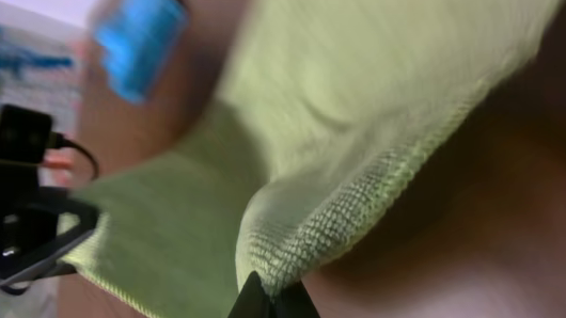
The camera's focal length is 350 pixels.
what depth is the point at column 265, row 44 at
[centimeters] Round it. 26 cm
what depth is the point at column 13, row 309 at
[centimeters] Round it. 98 cm
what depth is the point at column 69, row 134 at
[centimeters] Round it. 103 cm
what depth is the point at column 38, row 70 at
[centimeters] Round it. 101 cm
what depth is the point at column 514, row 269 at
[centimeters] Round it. 14 cm
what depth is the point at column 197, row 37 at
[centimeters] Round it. 37 cm
